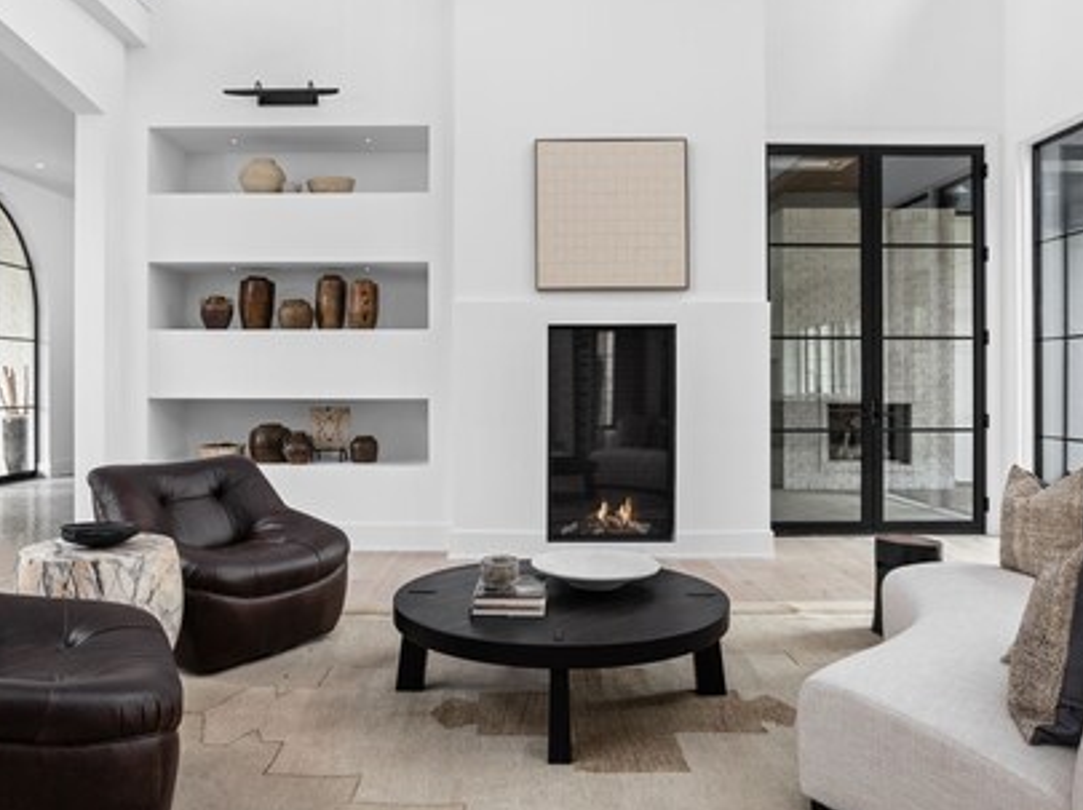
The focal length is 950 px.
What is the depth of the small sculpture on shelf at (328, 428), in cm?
659.8
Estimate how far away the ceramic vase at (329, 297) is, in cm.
644.1
